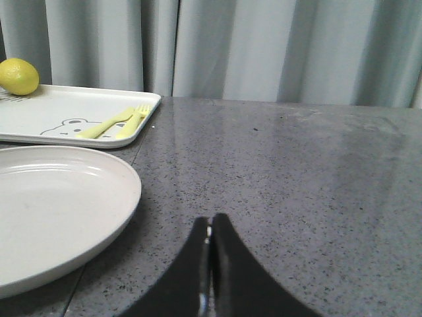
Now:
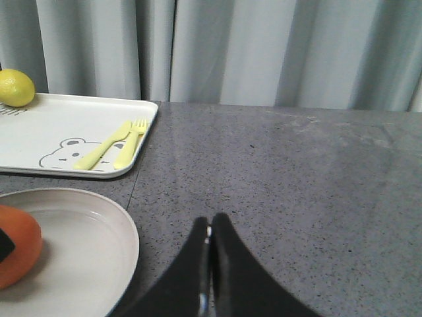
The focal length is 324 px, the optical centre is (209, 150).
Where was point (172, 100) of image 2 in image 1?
[174, 95]
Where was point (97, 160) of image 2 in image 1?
[98, 134]
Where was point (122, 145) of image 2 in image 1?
[124, 124]
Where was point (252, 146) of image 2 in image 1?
[255, 129]
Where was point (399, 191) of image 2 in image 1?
[407, 164]
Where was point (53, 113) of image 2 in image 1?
[56, 101]
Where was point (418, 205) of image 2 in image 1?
out of view
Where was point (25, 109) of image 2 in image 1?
[28, 98]
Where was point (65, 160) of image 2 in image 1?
[66, 134]
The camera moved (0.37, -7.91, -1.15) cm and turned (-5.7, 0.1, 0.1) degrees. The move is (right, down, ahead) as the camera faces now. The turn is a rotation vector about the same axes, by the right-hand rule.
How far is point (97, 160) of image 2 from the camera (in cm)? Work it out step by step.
In image 1: (98, 134)
Lens distortion: small
Corrected for the turn = (98, 134) rotated by (5.7, -0.1, -0.1) degrees = (96, 102)
Parallax in y = 102 - 160 = -58 px
Pixels from centre = 102 - 150 = -48 px
Depth = (focal length * move down - pixels from centre * move ahead) / parallax = (324 * (-7.91) - (-48) * (-1.15)) / (-58) = (-2562.84 - 55.2) / (-58) = -2618.04 / (-58) = 45.1 cm
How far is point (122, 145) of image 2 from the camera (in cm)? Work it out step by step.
In image 1: (124, 124)
Lens distortion: small
Corrected for the turn = (124, 124) rotated by (5.7, -0.1, -0.1) degrees = (122, 91)
Parallax in y = 91 - 145 = -54 px
Pixels from centre = 91 - 150 = -59 px
Depth = (focal length * move down - pixels from centre * move ahead) / parallax = (324 * (-7.91) - (-59) * (-1.15)) / (-54) = (-2562.84 - 67.85) / (-54) = -2630.69 / (-54) = 48.7 cm
